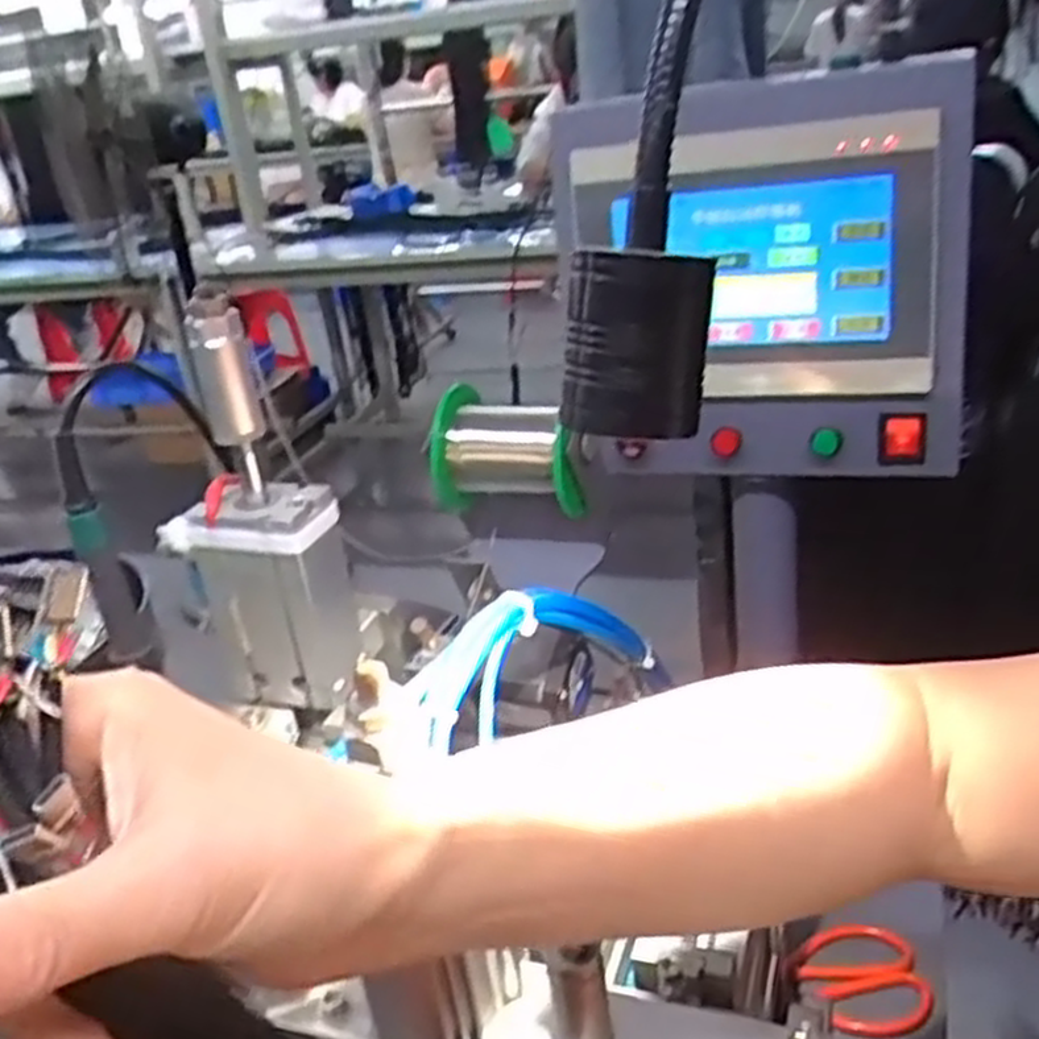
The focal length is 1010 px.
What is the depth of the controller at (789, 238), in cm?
59.0
